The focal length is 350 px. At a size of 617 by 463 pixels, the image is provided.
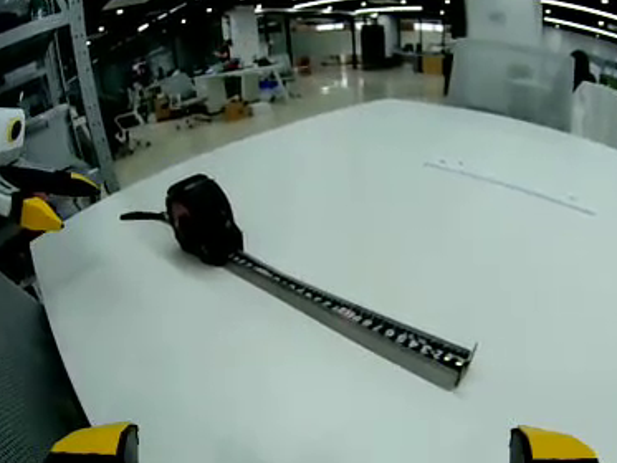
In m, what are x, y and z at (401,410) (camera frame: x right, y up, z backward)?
(0.057, -0.111, -0.191)

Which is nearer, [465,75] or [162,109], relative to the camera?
[465,75]

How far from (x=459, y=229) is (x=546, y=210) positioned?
0.477 ft

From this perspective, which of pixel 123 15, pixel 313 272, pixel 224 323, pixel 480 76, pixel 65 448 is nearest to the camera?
pixel 65 448

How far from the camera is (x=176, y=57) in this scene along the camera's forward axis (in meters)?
5.254

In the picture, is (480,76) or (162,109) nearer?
(480,76)

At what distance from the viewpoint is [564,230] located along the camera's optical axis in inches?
13.26

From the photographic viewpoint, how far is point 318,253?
343 mm

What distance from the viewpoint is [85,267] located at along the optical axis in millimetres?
398

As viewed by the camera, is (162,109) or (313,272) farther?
(162,109)

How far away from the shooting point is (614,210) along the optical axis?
14.49 inches

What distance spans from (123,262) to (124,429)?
1.119 ft

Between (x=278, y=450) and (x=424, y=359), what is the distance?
112 mm

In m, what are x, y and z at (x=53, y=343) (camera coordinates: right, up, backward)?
(-0.290, -0.119, -0.305)

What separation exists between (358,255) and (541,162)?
1.423ft

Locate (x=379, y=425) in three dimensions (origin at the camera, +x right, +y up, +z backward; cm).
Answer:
(4.2, -11.6, -18.4)

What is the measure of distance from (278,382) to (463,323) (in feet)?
0.480

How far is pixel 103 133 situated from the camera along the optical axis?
100.0cm

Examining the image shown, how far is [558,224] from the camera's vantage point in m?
0.349

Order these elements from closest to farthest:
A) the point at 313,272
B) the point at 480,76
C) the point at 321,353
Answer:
the point at 321,353 < the point at 313,272 < the point at 480,76

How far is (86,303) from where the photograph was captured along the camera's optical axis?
32.6cm

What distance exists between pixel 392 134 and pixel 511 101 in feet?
2.096

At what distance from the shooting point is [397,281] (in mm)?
296
